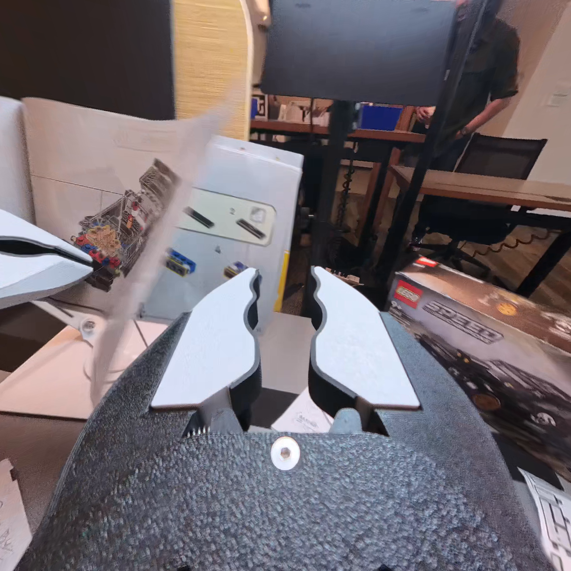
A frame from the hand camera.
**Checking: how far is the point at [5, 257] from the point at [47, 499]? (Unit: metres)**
0.229 m

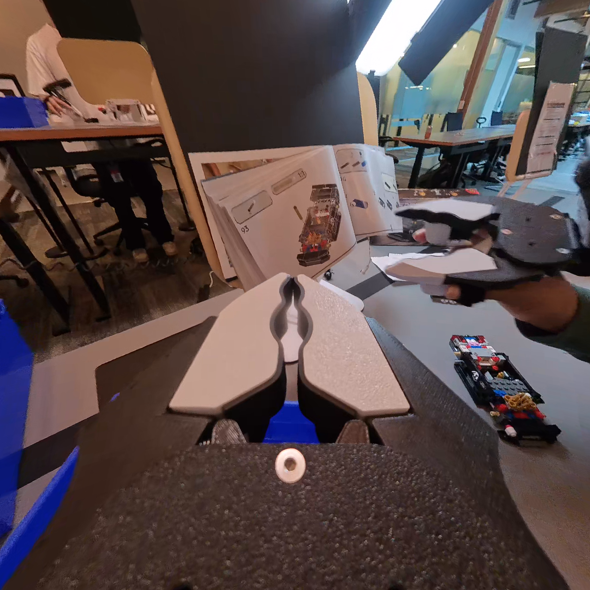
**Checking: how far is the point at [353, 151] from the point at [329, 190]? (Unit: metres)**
0.082 m

